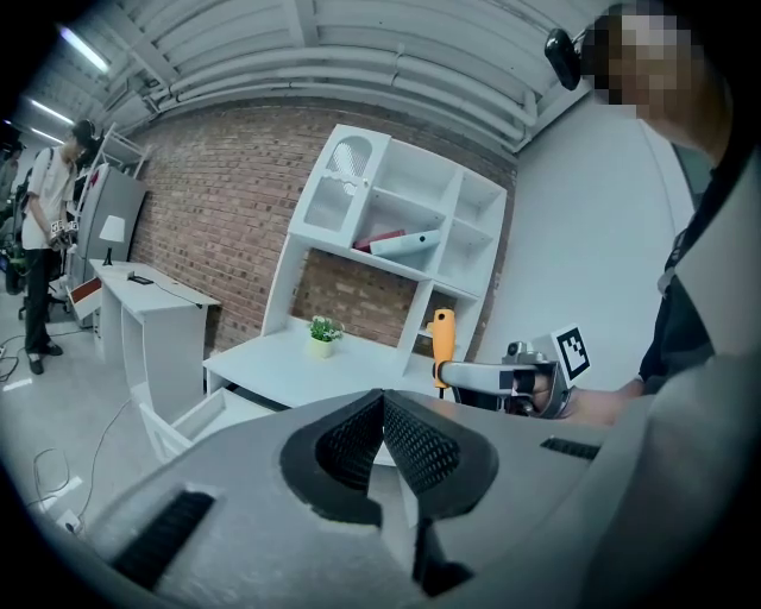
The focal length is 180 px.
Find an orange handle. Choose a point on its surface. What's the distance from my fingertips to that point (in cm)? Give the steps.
Where the fingertips would meet: at (392, 384), depth ~ 11.0 cm
Orange handle: at (442, 326), depth ~ 20.0 cm
Forward = object depth - fingertip depth = 20.0 - 11.0 = 9.0 cm
Right of the fingertips ~ 6.5 cm
Down from the fingertips ~ -2.5 cm
Total distance = sqrt(forward**2 + right**2 + down**2) = sqrt(9.0**2 + 6.5**2 + (-2.5)**2) = 11.4 cm
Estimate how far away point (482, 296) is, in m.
0.84
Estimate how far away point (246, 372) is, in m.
0.48
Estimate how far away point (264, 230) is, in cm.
102.3
